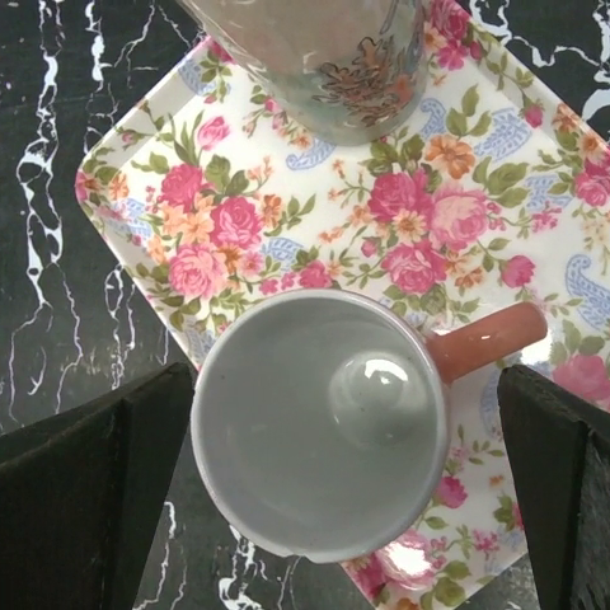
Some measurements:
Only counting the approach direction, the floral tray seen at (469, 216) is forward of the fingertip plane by 0.122 metres.
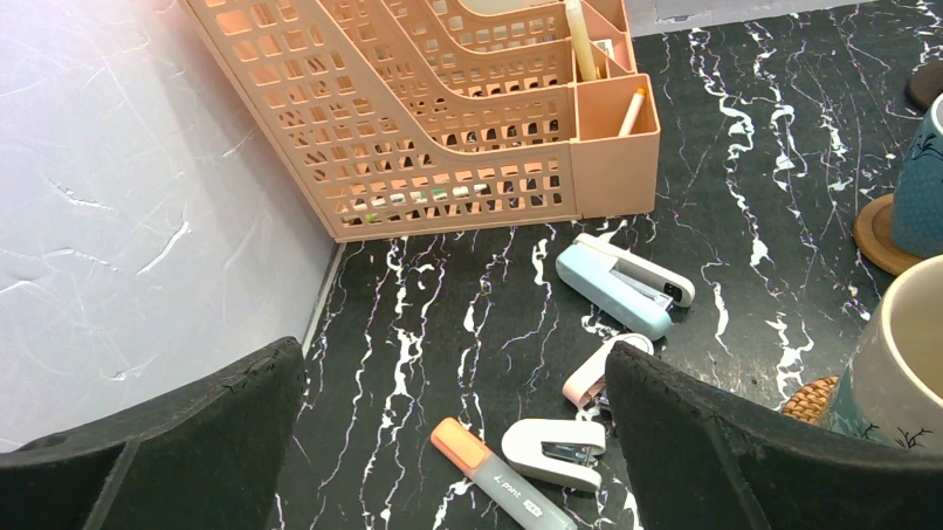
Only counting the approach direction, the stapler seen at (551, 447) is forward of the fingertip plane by 0.049 metres.
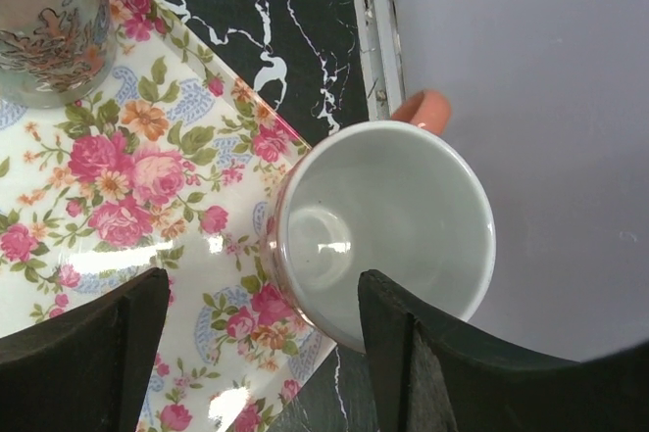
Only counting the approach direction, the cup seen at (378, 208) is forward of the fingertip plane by 0.049 metres.
